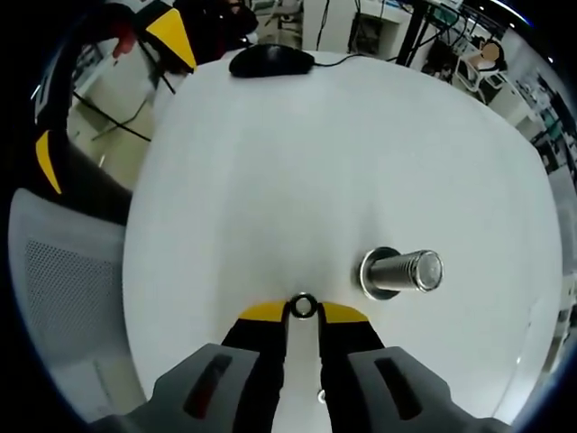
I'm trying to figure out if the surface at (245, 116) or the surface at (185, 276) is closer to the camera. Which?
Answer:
The surface at (185, 276).
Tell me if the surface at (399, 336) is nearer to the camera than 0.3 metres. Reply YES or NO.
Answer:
YES.
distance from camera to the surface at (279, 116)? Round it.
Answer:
0.17 metres.
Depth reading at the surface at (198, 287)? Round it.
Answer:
0.13 metres.
